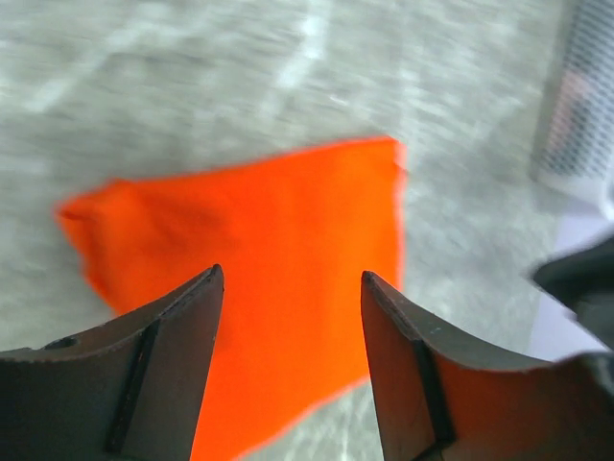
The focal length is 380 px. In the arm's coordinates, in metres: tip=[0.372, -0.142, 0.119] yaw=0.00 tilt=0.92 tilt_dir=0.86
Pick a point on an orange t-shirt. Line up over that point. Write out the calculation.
Orange t-shirt: pixel (278, 221)
Where the gripper would land: (187, 231)
Gap right in the image ≈ 0.063 m
Gap up in the image ≈ -0.001 m
Image right, in the arm's axes = (cos(yaw), sin(yaw)) = (cos(0.00), sin(0.00)) = (1.000, 0.000)
Image up, in the arm's axes = (-sin(yaw), cos(yaw)) = (0.000, 1.000)
Move = gap right · image right + gap up · image up = 0.063 · (1.000, 0.000) + (-0.001) · (0.000, 1.000) = (0.063, -0.001) m
Goal = tip + move = (0.372, -0.142) + (0.063, -0.001) = (0.435, -0.143) m
Distance to move = √(0.063² + (-0.001)²) = 0.063 m
Lined up before the move (within 0.02 m)? 0.063 ≥ 0.02, so no
